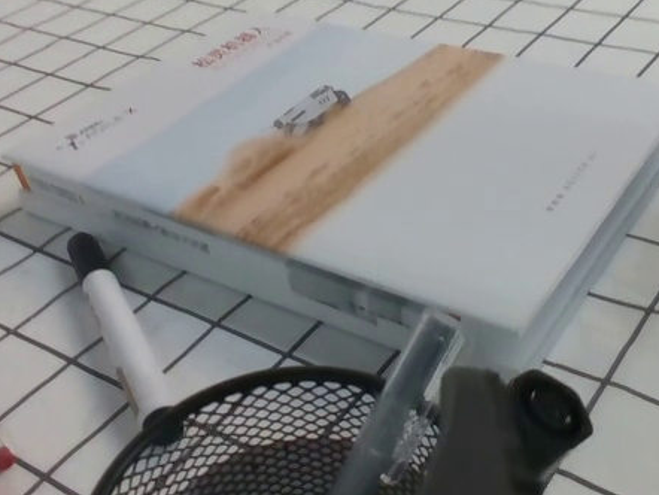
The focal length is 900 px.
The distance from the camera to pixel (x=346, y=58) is 21 in.
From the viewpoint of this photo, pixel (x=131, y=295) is 17 in away.
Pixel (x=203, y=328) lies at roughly 16 in from the camera.
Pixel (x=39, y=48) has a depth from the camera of 26 in.
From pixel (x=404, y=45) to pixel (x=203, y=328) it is 9 in.
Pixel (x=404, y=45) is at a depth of 21 in.
